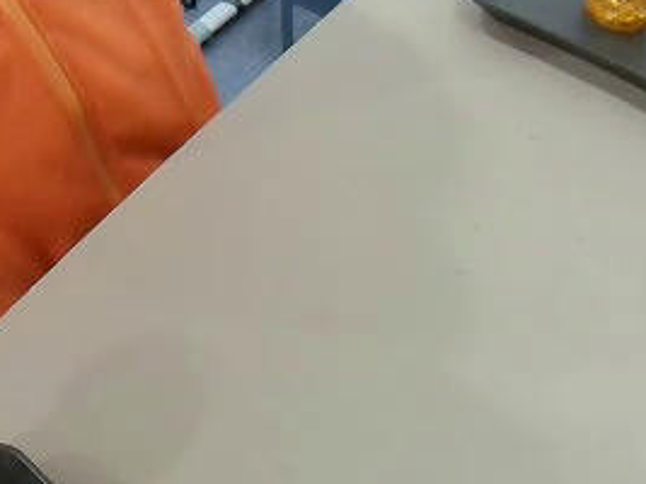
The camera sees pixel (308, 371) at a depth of fifty-three centimetres.
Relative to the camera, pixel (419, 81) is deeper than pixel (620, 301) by thirteen centimetres.
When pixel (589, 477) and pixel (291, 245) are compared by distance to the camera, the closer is pixel (589, 477).
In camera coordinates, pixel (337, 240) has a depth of fifty-eight centimetres.
